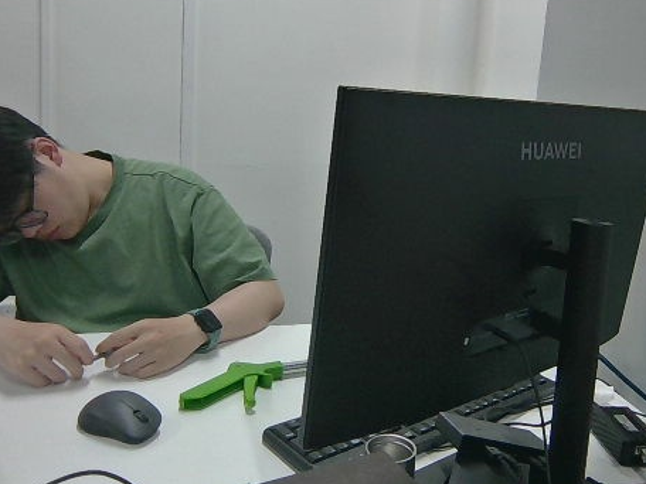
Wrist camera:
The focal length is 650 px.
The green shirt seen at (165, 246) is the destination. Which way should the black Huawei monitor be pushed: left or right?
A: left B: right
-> A
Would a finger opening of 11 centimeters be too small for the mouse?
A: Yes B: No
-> B
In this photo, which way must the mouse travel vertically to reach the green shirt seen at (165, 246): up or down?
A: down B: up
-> B
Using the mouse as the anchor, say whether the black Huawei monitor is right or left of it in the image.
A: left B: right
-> B
